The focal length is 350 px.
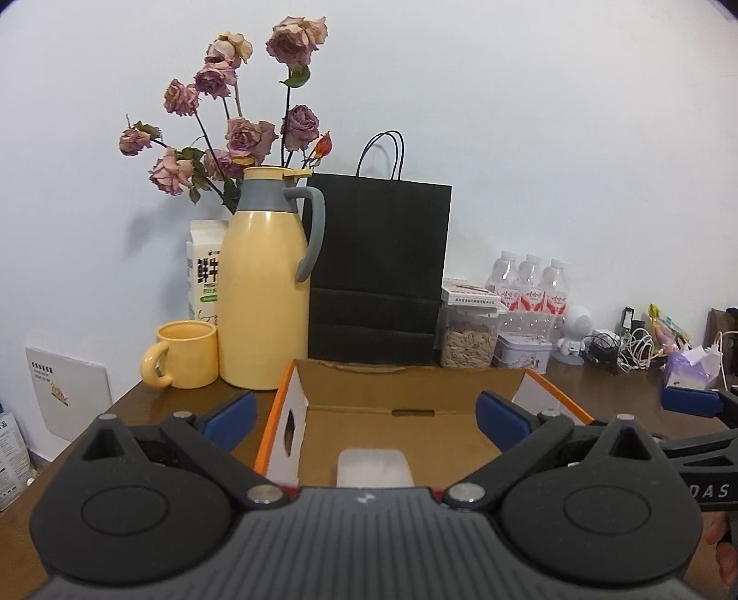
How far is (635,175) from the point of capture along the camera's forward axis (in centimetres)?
65.0

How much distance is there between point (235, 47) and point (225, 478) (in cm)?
58.3

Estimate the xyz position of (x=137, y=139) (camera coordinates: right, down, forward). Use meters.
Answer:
(-0.401, -0.295, 0.451)

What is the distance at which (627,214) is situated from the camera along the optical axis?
67.5 centimetres

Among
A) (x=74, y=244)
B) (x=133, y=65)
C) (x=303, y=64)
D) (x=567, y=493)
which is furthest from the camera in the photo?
(x=74, y=244)

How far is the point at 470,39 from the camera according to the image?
577mm

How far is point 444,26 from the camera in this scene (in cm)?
56.8

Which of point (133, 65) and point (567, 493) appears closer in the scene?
point (567, 493)

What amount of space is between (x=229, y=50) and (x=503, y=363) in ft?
2.375

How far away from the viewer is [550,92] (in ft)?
1.992

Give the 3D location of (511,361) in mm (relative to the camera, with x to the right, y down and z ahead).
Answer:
(272, 100, 604)

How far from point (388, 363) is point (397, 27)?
28.31 inches

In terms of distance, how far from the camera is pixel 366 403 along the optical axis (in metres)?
0.437

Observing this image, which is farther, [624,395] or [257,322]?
[624,395]

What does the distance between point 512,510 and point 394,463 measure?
0.250 meters

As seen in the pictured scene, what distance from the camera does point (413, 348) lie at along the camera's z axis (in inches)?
24.00

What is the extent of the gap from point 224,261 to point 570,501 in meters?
0.463

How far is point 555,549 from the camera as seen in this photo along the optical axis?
40mm

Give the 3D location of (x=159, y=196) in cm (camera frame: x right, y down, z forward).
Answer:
(-46.6, -25.1, 64.4)

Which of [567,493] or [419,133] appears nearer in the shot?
[567,493]

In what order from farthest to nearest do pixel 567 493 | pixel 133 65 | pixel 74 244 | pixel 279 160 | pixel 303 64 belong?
pixel 74 244 > pixel 133 65 > pixel 279 160 > pixel 303 64 > pixel 567 493

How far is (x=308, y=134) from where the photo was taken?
465 mm

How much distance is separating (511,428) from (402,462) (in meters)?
0.206
